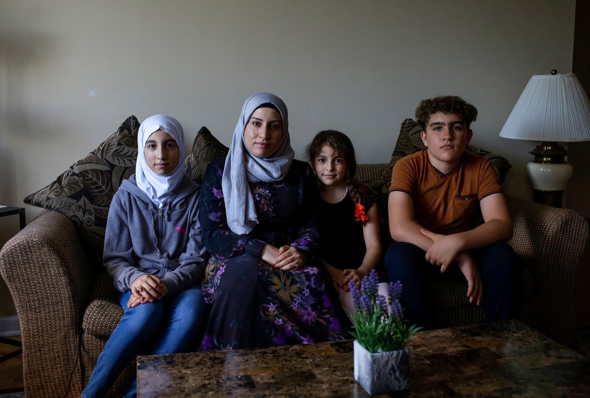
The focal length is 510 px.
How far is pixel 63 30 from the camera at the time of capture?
2404mm

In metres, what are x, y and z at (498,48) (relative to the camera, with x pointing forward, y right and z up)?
(2.96, 1.17, 0.87)

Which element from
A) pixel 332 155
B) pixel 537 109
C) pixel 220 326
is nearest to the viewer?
pixel 220 326

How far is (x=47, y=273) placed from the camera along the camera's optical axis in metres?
1.72

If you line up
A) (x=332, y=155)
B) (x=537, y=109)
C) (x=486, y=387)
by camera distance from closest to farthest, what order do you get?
(x=486, y=387) → (x=332, y=155) → (x=537, y=109)

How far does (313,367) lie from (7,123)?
6.53ft

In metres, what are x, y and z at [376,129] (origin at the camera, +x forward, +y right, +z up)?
(2.86, 0.46, 0.39)

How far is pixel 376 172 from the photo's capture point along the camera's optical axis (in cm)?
260

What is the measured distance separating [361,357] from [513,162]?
2324 mm

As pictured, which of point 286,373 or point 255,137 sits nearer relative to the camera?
point 286,373

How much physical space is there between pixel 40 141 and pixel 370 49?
175cm

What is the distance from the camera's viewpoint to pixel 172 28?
2516mm

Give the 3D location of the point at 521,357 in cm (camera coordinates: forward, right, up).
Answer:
(130, 58, -40)

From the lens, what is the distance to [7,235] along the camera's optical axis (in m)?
2.52

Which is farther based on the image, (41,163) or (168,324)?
(41,163)

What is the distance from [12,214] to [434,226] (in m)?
1.85

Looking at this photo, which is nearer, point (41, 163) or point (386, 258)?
point (386, 258)

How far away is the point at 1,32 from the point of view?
2357mm

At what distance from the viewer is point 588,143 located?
4.23m

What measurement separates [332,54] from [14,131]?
1.62 metres

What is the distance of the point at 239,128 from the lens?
2047 mm

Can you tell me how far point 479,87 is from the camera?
2.97 metres

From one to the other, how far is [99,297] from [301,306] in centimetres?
74
